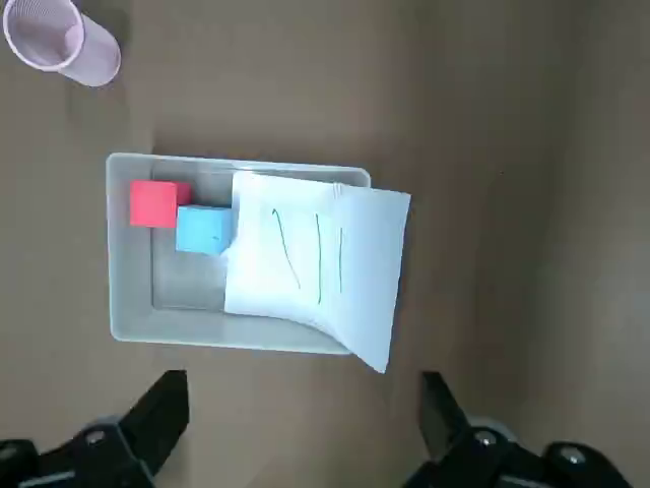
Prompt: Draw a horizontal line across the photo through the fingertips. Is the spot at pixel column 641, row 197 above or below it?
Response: above

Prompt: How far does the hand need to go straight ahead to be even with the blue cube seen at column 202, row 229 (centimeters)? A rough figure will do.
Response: 38cm

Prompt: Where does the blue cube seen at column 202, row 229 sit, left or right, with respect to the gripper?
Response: left

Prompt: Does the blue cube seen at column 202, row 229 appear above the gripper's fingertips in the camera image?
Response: yes

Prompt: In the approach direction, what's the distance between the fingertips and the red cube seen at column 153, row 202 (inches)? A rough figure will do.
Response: 15in

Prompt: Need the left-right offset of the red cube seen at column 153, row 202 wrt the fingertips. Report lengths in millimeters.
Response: left: 226mm

